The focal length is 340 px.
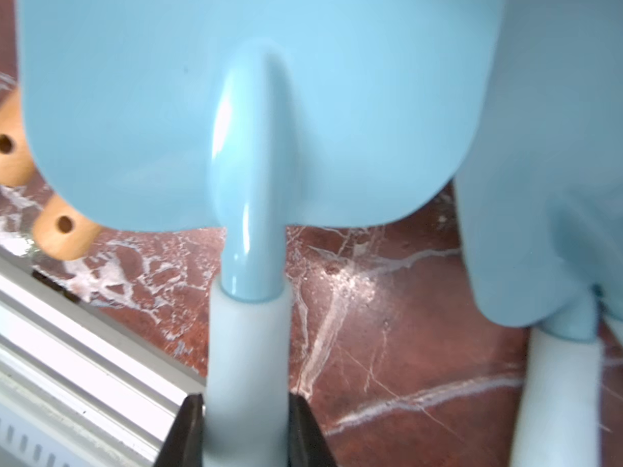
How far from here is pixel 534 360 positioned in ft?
0.462

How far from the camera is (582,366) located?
0.444 feet

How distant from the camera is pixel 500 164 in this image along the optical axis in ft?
0.383

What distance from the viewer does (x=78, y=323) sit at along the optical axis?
0.169 metres

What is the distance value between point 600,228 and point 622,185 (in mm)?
13

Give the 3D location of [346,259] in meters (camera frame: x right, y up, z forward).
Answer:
(0.012, -0.010, 0.145)

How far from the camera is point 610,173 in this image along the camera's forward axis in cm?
11.9

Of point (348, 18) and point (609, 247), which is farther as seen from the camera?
point (609, 247)

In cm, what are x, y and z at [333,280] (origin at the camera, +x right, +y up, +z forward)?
(0.7, -1.8, 14.8)

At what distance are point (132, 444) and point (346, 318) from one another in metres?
0.149

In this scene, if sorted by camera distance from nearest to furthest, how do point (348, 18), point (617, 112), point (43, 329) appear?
point (348, 18), point (617, 112), point (43, 329)

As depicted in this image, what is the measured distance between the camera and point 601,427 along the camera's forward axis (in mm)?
161

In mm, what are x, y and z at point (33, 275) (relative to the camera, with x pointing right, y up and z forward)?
(-150, -22, 161)

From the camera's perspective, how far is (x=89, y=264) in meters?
0.156

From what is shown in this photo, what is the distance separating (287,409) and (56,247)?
0.100 meters

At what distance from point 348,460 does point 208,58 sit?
184 mm

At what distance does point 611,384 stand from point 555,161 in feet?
0.292

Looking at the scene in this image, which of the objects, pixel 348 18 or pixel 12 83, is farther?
pixel 12 83

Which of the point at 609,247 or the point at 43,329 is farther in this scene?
the point at 43,329

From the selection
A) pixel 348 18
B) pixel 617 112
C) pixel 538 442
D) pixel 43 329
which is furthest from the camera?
pixel 43 329

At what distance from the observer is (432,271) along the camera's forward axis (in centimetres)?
14.5

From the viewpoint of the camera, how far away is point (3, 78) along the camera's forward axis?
0.421ft
